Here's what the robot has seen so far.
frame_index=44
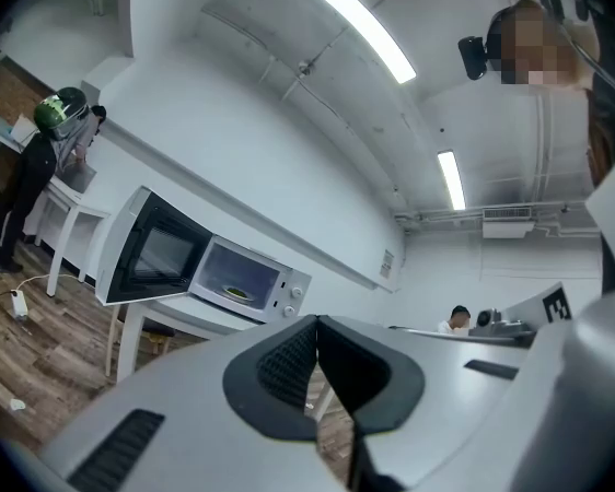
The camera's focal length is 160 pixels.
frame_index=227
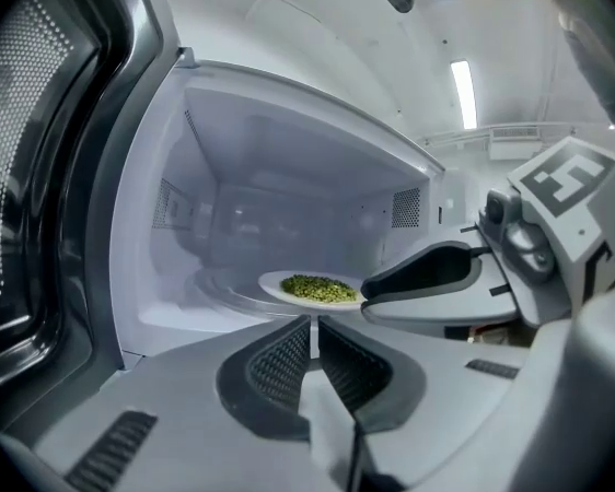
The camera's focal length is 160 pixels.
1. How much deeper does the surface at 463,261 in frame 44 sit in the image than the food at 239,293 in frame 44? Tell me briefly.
1.89m more distance.
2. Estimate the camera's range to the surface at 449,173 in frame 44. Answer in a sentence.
It's roughly 1.63m from the lens.
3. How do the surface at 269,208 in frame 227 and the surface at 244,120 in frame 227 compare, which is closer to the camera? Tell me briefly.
Should be the surface at 244,120 in frame 227.
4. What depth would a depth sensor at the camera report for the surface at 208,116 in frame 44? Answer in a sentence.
I'd say 1.37m.
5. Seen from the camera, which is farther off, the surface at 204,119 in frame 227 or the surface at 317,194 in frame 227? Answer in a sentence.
The surface at 317,194 in frame 227 sits farther back.
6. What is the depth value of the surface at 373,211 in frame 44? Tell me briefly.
Somewhere near 2.95m.
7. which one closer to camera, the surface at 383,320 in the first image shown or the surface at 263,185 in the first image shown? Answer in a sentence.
The surface at 263,185 in the first image shown is closer.
